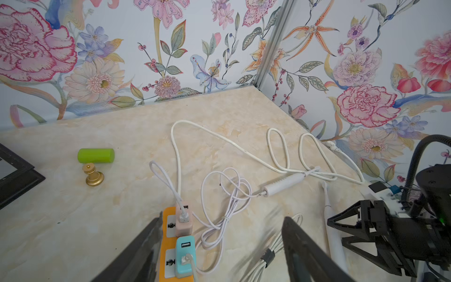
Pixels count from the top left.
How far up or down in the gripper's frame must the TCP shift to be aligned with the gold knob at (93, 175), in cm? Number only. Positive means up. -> -11.1
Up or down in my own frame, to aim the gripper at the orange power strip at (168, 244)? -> down
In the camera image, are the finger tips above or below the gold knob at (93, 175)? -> below
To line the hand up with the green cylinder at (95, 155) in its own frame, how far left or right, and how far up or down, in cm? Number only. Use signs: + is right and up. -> (-26.5, -9.1)
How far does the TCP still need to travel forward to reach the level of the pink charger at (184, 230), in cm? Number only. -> 9.0
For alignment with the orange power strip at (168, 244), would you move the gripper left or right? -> left
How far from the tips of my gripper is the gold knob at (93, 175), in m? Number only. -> 0.328
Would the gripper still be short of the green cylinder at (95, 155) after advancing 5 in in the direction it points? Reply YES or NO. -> YES
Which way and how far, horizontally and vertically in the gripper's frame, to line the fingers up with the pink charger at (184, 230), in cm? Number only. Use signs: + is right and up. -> (-5.8, -13.5)
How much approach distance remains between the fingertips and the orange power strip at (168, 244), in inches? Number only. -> 3.6
